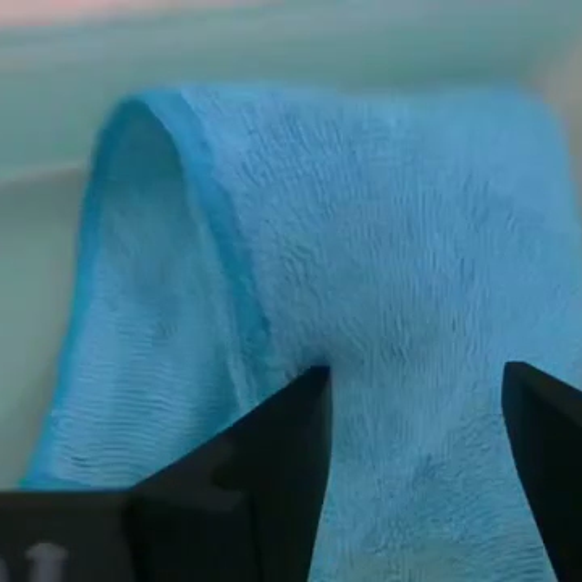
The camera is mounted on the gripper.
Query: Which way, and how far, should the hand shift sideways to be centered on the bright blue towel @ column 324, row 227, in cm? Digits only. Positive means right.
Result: -1.9
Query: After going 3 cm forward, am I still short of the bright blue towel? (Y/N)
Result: N.
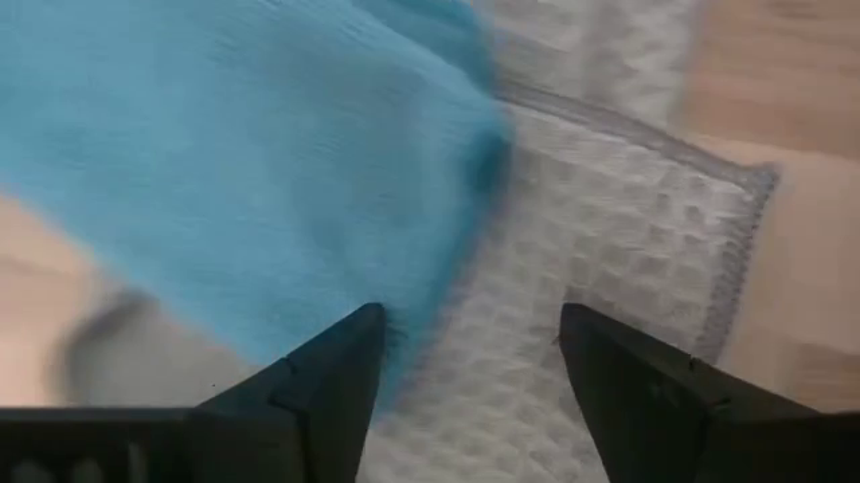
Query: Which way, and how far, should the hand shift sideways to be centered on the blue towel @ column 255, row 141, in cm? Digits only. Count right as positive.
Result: -6.3
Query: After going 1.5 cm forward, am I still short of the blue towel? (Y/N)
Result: Y.
